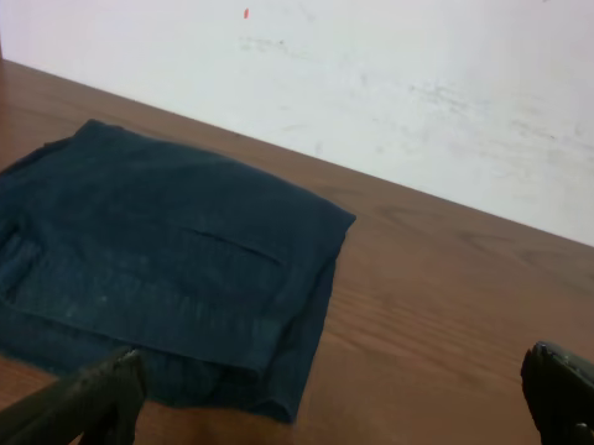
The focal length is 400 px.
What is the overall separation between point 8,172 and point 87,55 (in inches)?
12.71

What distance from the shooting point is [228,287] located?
11.47 inches

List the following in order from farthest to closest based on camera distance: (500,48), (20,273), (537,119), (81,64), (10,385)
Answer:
(81,64) → (537,119) → (500,48) → (20,273) → (10,385)

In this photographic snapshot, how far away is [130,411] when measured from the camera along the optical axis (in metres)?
0.093

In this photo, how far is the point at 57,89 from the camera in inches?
22.79

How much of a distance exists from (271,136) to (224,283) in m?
0.340

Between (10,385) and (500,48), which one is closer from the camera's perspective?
(10,385)

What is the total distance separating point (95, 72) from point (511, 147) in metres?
0.592

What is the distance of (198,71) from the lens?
1.834 ft

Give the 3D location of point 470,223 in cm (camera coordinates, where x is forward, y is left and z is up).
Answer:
(54.3, -24.4, -0.1)

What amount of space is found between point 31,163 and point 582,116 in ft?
2.019

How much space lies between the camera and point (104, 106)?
0.570m

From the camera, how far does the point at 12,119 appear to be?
1.589ft

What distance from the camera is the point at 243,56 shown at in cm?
53.7

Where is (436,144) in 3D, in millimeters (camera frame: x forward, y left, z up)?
(547, -196, 110)

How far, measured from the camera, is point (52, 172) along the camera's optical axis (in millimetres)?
326

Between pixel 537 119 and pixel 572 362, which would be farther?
pixel 537 119

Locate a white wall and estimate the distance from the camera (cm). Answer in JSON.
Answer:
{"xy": [457, 85], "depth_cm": 50.5}
